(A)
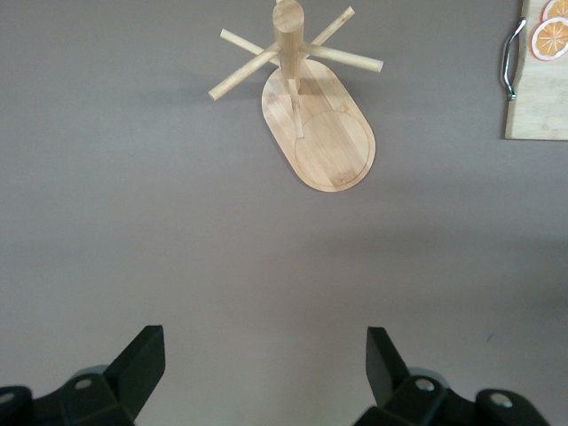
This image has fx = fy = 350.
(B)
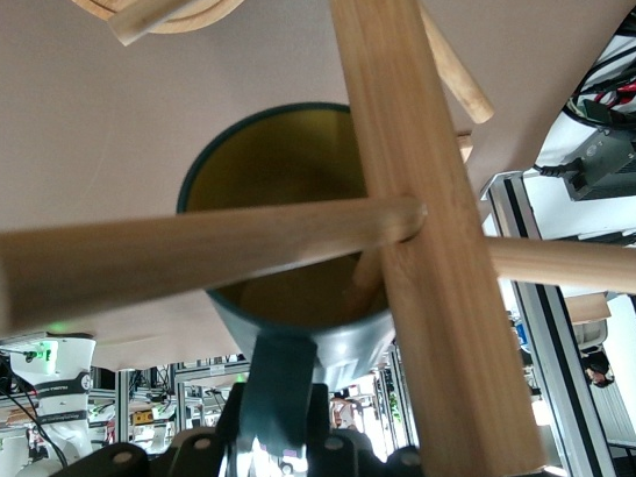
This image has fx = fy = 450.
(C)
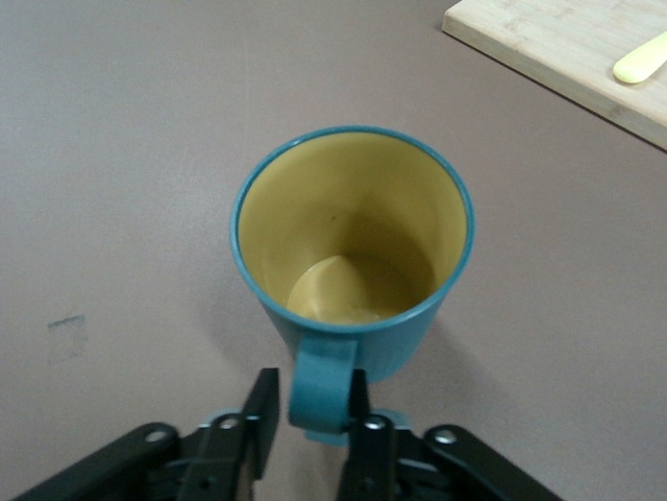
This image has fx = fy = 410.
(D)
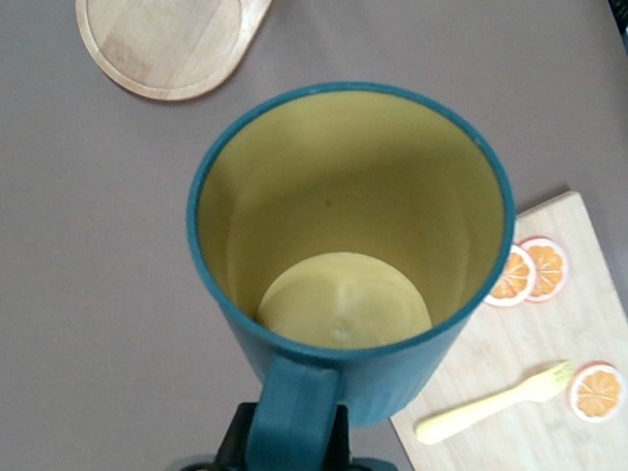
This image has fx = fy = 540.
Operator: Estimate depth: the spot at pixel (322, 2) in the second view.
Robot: Depth: 13.0 inches.
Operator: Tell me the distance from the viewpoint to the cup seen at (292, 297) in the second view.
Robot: Its depth is about 5.9 inches.
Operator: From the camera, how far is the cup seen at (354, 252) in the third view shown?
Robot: Roughly 9.3 inches.
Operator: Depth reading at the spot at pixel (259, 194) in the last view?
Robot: It's about 7.1 inches away.
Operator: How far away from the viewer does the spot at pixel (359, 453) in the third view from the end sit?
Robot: Estimated at 4.6 inches.
